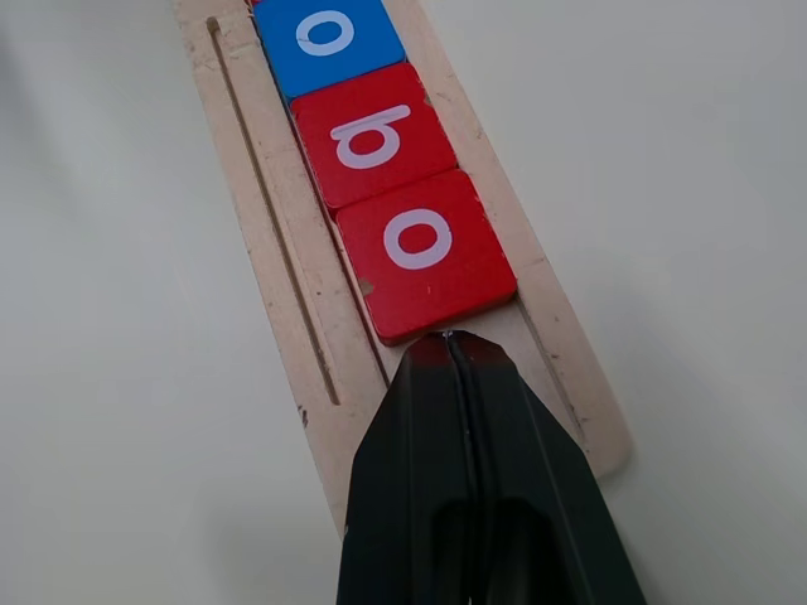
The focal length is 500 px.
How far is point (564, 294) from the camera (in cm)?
10.4
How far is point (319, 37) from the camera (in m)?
0.122
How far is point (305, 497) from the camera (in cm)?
10.1
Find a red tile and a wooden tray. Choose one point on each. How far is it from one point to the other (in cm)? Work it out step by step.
Red tile: pixel (424, 276), depth ≈ 10.3 cm
Wooden tray: pixel (341, 371), depth ≈ 10.1 cm
Offset across the image ≈ 2.6 cm
Depth offset = 10.3 − 10.1 = 0.2 cm
Distance = √(offset across the image² + depth offset²) = √(2.6² + 0.2²) = 2.6 cm
